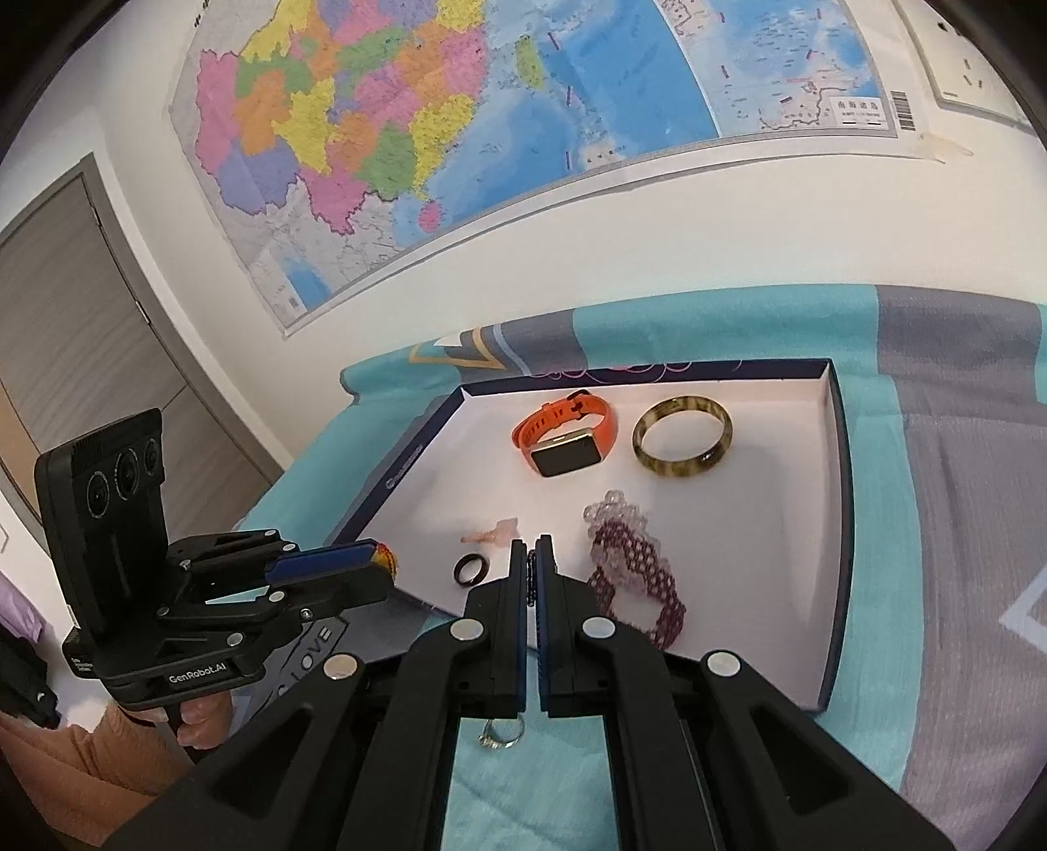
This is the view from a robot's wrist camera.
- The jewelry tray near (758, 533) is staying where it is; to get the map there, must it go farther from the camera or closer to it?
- closer
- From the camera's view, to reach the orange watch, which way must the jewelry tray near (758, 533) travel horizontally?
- left
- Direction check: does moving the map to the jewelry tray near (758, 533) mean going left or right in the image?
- right
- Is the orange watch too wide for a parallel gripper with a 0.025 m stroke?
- yes
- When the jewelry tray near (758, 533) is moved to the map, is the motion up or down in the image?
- up
